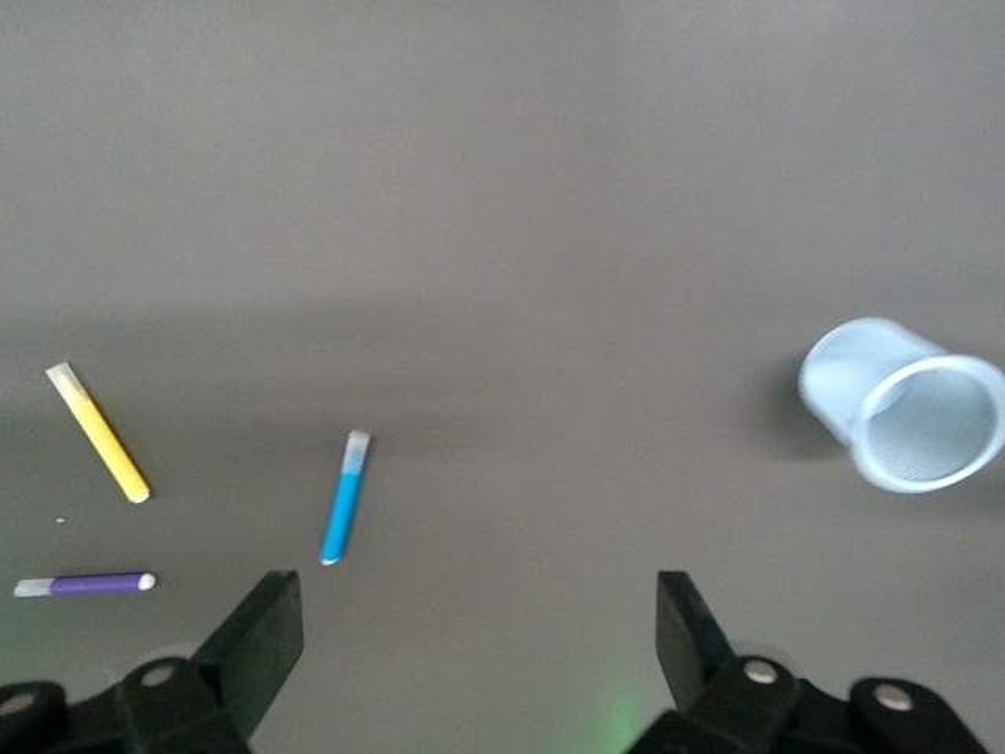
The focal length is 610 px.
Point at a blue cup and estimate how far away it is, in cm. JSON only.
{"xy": [906, 409], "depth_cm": 43.9}
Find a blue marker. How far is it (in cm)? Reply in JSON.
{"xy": [344, 498], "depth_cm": 50.5}
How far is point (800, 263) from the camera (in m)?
0.42
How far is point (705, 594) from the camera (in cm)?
53.7
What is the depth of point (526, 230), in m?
0.42
